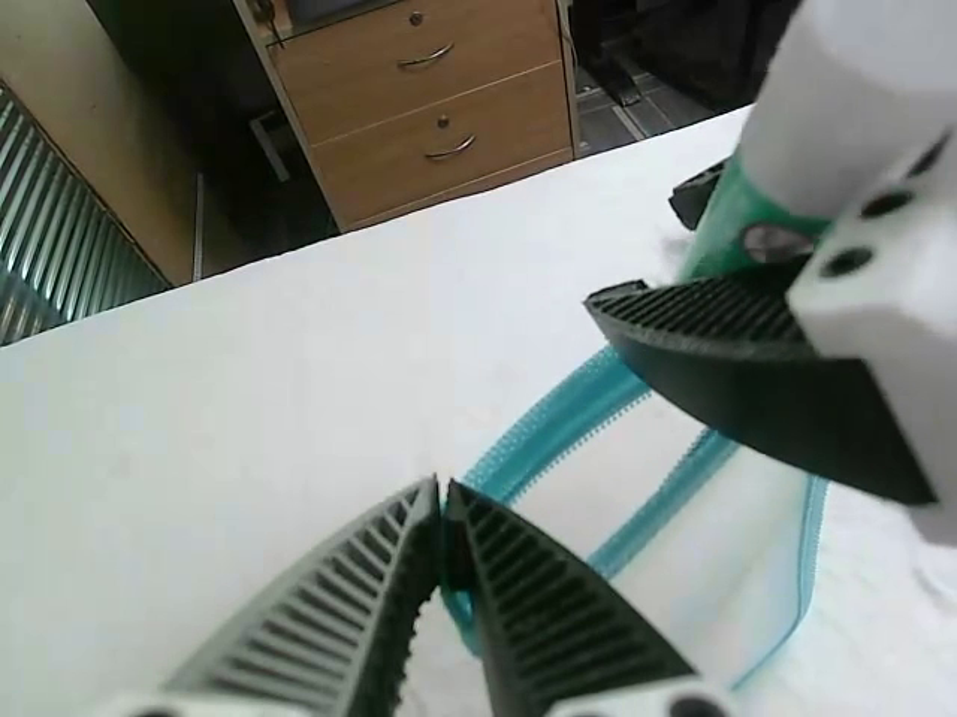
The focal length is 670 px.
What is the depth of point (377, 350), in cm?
54.5
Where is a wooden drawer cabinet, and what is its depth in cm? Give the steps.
Pixel: (417, 103)
Edges: (287, 115), (571, 115)
Span in the image = 571 - 287 = 284 px
Physical span ≈ 68.4 cm
Depth = focal length * physical span / span in the image = 670 * 68.4 / 284 = 161.4 cm
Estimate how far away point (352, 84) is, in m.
1.500
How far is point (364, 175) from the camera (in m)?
1.679
